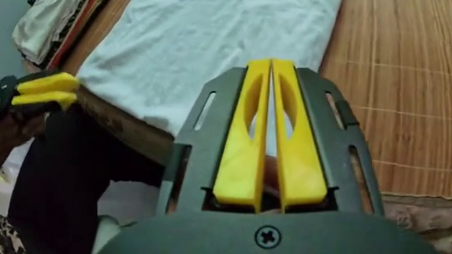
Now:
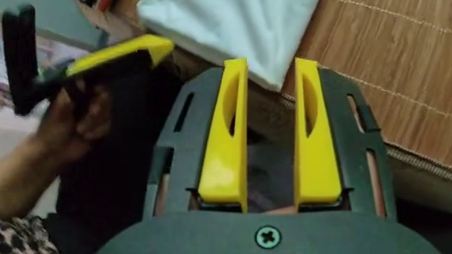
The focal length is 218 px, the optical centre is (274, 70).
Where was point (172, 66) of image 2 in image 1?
[94, 114]
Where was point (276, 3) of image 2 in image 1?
[143, 74]
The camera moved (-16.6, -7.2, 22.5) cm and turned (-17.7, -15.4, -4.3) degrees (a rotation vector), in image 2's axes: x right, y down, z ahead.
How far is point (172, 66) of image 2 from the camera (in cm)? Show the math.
Same point in image 1: (94, 114)
Lens distortion: too large to triangulate
Estimated depth ≈ 37.3 cm
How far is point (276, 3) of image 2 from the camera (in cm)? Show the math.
Same point in image 1: (143, 74)
Lens distortion: too large to triangulate
Estimated depth ≈ 25.3 cm
